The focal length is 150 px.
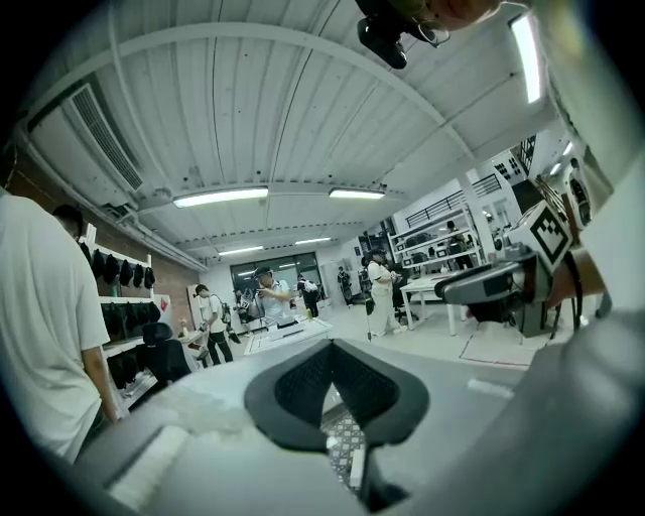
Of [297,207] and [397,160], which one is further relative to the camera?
[297,207]

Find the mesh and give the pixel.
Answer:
(348, 443)

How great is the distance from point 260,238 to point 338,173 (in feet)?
8.152

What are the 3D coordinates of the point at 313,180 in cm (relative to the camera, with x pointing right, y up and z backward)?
(-21.0, 137.9, -234.3)

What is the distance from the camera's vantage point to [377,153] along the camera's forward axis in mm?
1951

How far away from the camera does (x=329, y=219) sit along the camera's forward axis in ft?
13.479

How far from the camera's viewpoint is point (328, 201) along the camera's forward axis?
10.207 feet

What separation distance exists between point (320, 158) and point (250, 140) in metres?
0.963

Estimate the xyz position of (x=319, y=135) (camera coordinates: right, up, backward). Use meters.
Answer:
(-0.078, 1.521, -1.491)

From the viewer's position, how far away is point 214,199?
1.523 meters

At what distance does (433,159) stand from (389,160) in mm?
982

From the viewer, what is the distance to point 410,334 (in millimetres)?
2136

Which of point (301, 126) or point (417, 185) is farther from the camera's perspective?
point (417, 185)

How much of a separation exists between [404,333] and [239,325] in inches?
177.92

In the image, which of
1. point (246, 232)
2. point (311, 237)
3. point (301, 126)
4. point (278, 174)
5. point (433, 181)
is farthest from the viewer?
point (311, 237)

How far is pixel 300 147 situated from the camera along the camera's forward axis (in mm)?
1614

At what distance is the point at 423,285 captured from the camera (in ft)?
6.460

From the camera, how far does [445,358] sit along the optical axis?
4.144 ft
